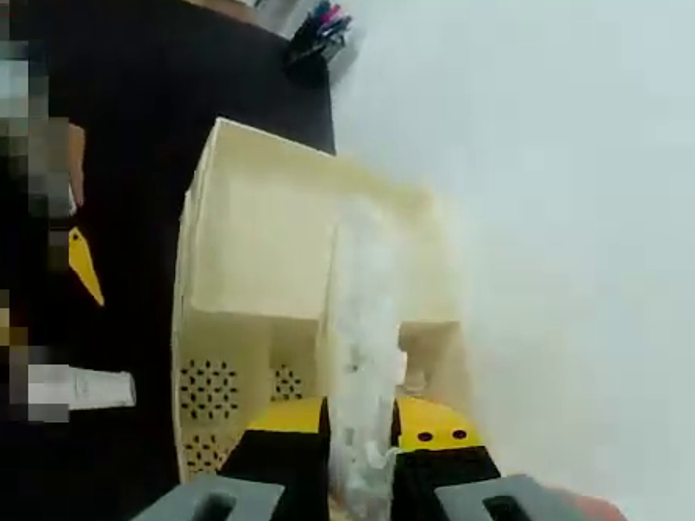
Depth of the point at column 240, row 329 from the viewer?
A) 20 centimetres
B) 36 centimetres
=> A
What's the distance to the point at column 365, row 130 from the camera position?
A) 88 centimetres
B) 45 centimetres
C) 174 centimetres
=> B
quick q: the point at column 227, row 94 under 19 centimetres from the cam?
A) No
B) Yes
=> A
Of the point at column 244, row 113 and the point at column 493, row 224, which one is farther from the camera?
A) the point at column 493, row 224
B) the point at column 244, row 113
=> B
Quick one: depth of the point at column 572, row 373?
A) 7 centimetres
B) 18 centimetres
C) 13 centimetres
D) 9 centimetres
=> B
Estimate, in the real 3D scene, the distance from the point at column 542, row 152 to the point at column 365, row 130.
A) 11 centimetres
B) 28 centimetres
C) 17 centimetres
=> B
